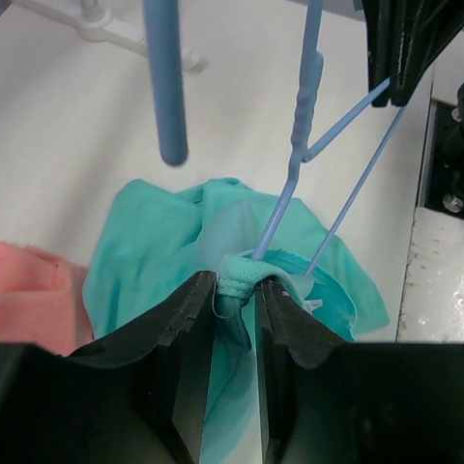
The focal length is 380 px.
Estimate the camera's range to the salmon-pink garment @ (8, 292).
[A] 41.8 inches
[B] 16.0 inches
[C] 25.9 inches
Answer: B
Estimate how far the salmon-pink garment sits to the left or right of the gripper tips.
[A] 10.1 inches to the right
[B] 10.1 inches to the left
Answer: B
